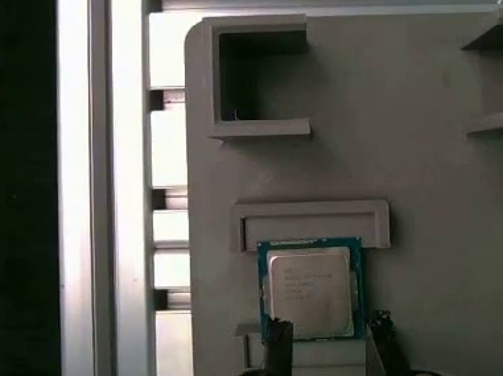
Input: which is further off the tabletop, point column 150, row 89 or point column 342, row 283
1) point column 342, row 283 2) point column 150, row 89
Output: 1) point column 342, row 283
